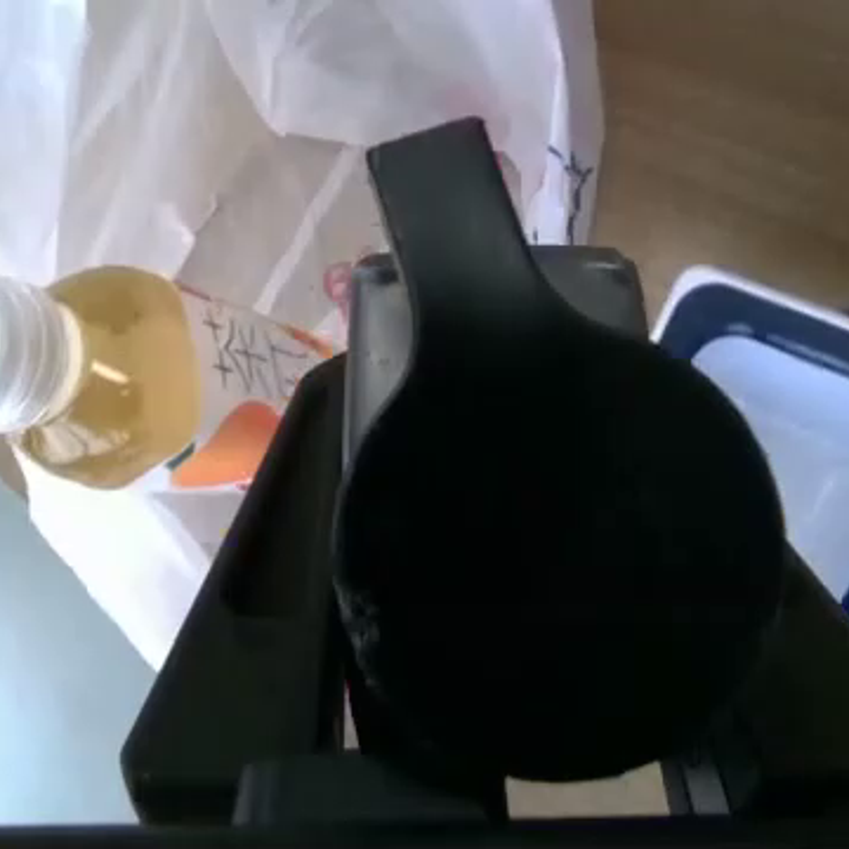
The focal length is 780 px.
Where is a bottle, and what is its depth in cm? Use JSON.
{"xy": [128, 376], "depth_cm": 21.6}
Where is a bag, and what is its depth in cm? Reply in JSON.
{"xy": [142, 133], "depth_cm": 34.0}
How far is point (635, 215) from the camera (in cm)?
29.4
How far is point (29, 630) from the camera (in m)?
1.323
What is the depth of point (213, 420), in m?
0.233
